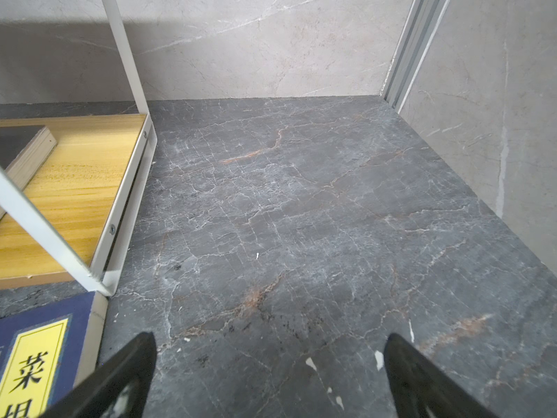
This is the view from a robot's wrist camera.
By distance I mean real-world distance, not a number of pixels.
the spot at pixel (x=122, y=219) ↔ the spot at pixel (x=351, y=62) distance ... 42.5 centimetres
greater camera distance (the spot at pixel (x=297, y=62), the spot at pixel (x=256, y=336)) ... the spot at pixel (x=297, y=62)
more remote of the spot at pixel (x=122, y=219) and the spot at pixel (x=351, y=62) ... the spot at pixel (x=351, y=62)
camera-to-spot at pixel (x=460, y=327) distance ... 18.2 centimetres
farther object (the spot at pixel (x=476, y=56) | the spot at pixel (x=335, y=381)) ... the spot at pixel (x=476, y=56)
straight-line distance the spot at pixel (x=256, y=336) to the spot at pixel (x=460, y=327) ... 15.4 centimetres
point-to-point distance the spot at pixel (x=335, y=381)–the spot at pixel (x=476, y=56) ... 41.6 centimetres
